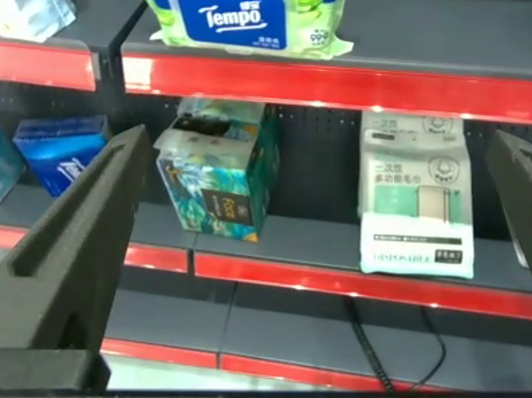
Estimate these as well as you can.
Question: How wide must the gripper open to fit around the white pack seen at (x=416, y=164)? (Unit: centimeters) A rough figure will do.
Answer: Approx. 17 centimeters.

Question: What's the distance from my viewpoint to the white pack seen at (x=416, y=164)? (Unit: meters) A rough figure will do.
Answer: Approx. 0.69 meters.

